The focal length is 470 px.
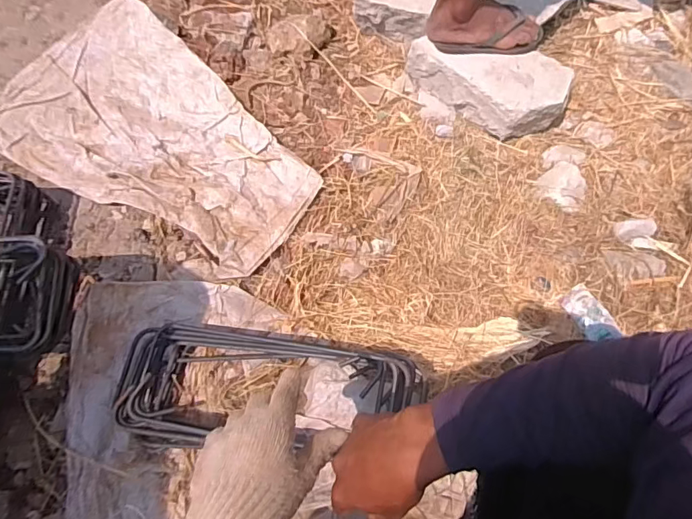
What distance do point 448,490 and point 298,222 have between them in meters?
0.527

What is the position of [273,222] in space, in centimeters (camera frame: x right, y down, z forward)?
(-13.3, -7.0, 92.1)

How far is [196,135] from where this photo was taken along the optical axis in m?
0.988

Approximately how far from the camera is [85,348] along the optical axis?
81.7cm

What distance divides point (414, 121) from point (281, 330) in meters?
0.517

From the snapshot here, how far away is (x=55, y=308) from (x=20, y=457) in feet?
0.900

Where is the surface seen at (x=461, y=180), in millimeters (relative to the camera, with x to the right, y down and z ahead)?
(232, -156, 915)

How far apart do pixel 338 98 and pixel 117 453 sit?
2.565 feet

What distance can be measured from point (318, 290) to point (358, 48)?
1.947ft

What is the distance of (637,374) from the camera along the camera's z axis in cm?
29.7

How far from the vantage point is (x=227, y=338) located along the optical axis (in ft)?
2.547

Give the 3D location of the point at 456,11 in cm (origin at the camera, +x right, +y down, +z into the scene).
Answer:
(21.7, -47.8, 90.0)

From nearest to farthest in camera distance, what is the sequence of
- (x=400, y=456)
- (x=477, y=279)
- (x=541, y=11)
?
1. (x=400, y=456)
2. (x=477, y=279)
3. (x=541, y=11)

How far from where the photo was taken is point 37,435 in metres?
0.807

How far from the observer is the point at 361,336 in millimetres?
797

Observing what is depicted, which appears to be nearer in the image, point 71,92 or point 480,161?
point 480,161

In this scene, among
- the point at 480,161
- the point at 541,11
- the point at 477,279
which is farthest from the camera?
the point at 541,11

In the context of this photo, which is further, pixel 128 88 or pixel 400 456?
pixel 128 88

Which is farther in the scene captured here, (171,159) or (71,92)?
(71,92)

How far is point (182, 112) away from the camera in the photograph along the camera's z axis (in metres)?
1.025

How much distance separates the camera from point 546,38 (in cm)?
113.3

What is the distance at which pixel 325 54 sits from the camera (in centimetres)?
107.4

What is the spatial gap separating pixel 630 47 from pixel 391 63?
23.98 inches
